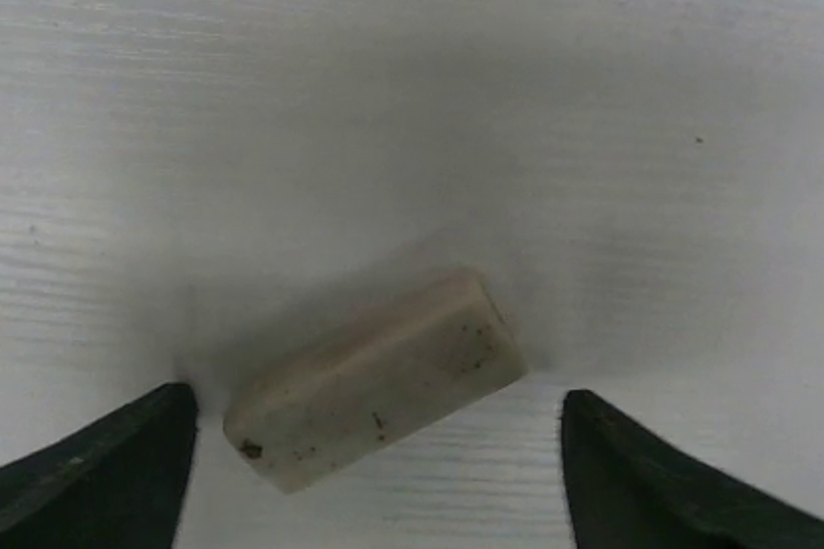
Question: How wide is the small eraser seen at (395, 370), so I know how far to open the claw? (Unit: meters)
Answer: 0.023 meters

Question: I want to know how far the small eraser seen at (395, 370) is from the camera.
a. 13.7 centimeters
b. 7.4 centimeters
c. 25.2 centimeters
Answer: a

